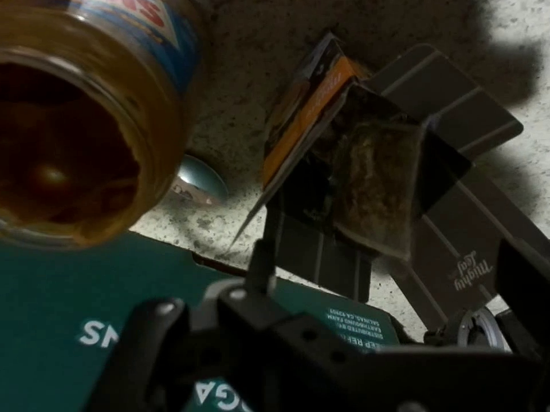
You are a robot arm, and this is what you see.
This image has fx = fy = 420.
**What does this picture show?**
It shows a dim, close view of a speckled surface with an open jar, an opened dark and orange carton, and a green package, with dark gripper parts in front.

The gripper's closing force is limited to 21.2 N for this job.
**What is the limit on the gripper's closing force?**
The closing force is limited to 21.2 N.

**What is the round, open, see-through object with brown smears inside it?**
It is an open jar with some brown contents left inside.

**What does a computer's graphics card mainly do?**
It mainly produces the images that are shown on the screen.

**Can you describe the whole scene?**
An open jar with brown residue sits at the upper left of a pale speckled surface, next to a shiny metal object. An opened carton with dark flaps and an orange band lies to the right, and a dark green package with white lettering is at the lower left. Black mechanical parts of a gripper cover much of the bottom edge.

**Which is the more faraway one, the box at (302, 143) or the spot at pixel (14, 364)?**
The spot at pixel (14, 364).

